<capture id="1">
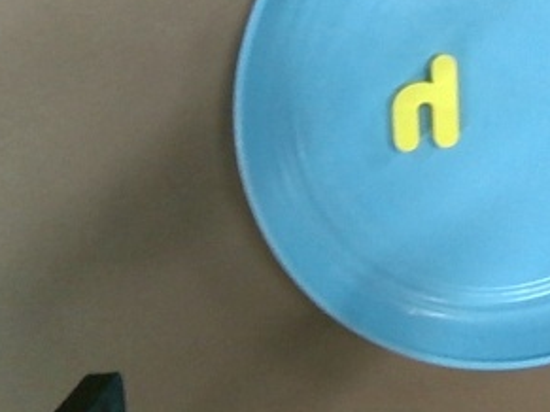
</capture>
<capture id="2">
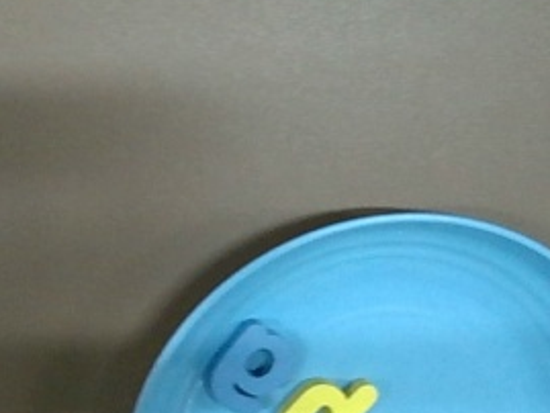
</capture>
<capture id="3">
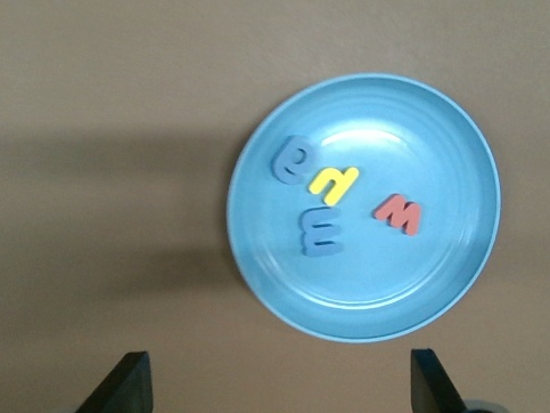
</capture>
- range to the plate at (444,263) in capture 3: 334 millimetres
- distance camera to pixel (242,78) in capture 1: 233 millimetres
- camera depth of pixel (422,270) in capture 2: 288 millimetres
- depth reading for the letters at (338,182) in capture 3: 316 millimetres
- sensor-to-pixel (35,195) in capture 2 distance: 272 millimetres
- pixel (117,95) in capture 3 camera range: 309 millimetres
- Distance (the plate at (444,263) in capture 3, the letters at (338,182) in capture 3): 106 millimetres
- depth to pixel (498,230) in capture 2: 272 millimetres
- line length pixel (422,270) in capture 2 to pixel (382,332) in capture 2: 27 millimetres
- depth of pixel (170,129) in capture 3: 316 millimetres
